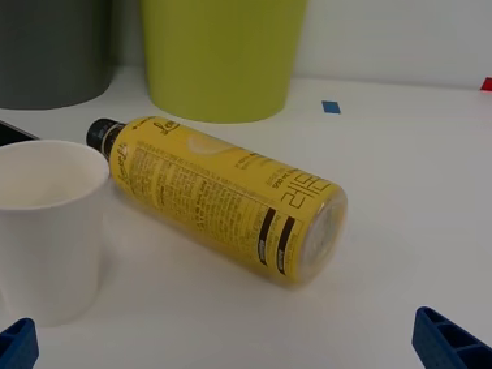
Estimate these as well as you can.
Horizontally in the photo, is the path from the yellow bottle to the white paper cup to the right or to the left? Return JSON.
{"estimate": "left"}
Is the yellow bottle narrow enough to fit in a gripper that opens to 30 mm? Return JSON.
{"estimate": false}
